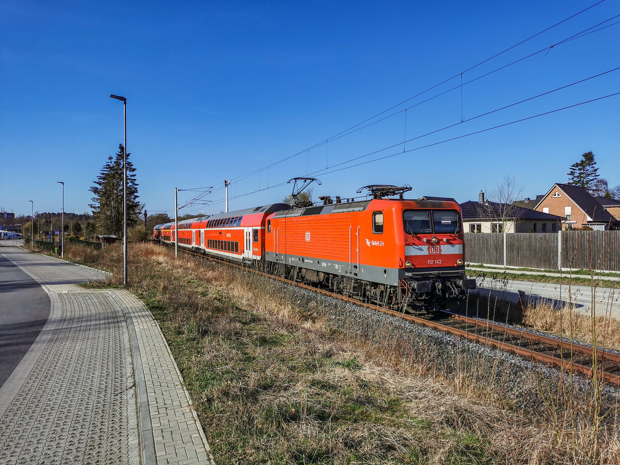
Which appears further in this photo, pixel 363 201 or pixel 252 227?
pixel 252 227

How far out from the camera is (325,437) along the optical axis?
13.1 ft

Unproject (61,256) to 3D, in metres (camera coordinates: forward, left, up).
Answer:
(31.66, 20.09, -1.93)

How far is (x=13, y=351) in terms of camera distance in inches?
298

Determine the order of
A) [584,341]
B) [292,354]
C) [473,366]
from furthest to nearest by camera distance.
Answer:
[584,341] → [292,354] → [473,366]

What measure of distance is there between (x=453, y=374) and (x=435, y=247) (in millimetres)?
4711

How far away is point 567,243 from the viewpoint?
1895 cm

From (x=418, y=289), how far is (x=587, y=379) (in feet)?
13.5

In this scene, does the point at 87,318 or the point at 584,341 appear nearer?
the point at 584,341

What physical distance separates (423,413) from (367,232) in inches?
262

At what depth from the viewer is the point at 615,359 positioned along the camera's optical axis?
676 centimetres

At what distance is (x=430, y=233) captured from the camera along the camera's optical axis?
1006 centimetres

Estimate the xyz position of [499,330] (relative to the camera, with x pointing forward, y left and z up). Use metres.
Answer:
(8.60, -4.16, -2.15)

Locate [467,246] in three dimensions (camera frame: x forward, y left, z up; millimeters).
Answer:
(24750, -9984, -885)

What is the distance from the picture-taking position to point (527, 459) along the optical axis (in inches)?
142

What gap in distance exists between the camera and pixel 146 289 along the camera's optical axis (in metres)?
14.6

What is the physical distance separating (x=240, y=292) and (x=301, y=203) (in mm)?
5793

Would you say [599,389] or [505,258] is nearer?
[599,389]

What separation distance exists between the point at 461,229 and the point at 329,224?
14.3 ft

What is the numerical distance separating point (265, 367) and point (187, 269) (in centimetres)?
1524

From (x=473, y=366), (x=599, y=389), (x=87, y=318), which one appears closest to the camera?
(x=599, y=389)

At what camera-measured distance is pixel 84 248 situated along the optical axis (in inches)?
1178

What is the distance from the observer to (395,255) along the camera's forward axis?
971cm
